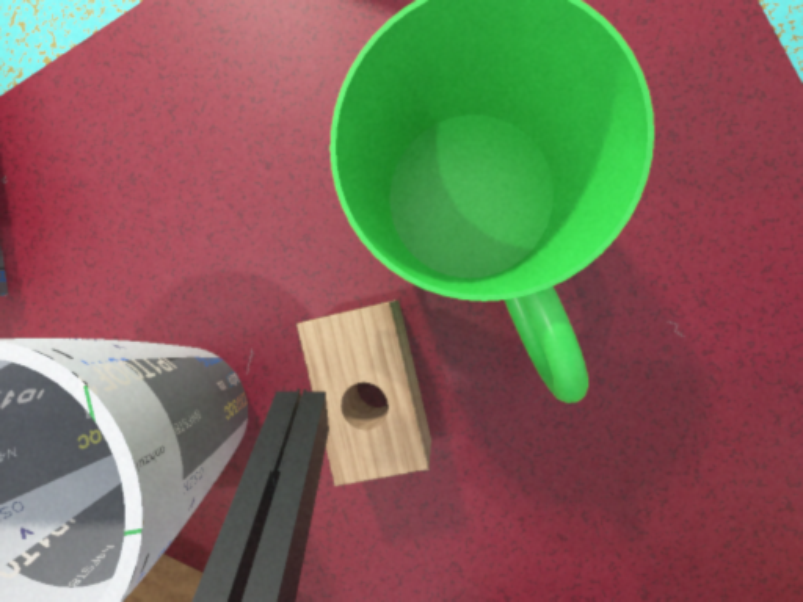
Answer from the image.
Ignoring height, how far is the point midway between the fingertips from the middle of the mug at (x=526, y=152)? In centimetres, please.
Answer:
8.8
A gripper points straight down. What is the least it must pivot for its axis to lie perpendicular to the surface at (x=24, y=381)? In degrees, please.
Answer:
81
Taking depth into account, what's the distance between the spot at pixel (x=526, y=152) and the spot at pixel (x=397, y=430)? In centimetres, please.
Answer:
12.7
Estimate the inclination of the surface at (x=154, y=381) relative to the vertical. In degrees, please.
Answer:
8
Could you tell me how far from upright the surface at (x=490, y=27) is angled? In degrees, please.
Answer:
3
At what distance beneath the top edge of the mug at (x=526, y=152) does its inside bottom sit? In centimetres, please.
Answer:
6.7
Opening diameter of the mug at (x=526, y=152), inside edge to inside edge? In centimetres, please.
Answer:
8.2
